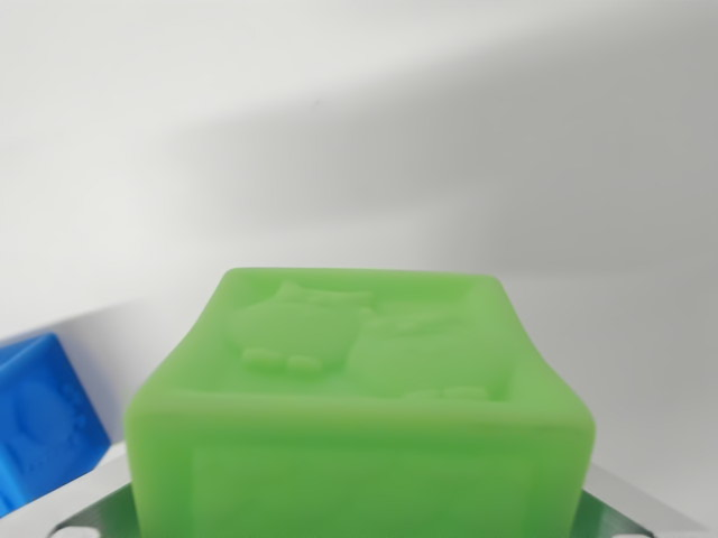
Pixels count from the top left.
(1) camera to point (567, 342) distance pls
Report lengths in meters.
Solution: 0.219 meters
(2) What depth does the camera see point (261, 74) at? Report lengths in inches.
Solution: 7.6 inches
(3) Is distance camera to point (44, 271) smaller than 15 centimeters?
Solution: No
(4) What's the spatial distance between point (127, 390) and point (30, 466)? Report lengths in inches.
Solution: 1.8 inches
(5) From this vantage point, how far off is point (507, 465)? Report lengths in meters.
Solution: 0.071 meters
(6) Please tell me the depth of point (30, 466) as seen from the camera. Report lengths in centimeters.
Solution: 18.9 centimeters
